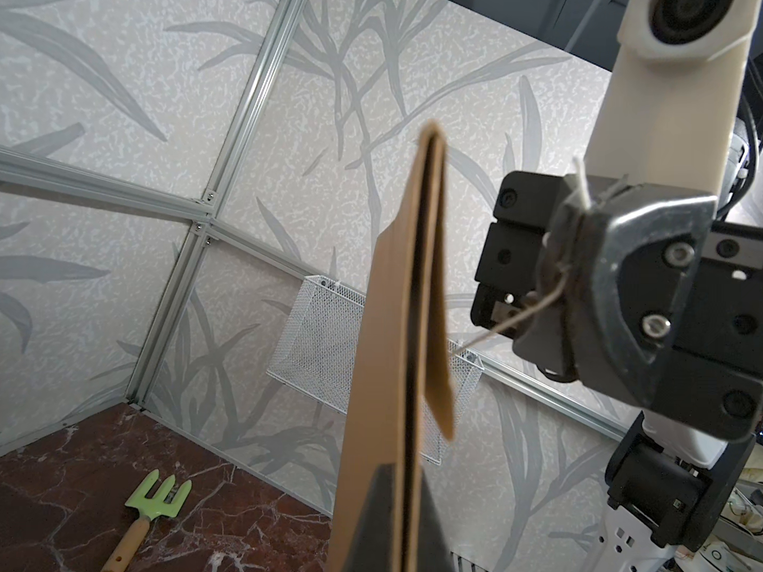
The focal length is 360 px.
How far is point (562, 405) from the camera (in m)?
0.69
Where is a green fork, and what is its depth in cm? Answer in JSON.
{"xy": [153, 507], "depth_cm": 52.1}
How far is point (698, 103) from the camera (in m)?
0.12
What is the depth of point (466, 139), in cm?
71.7
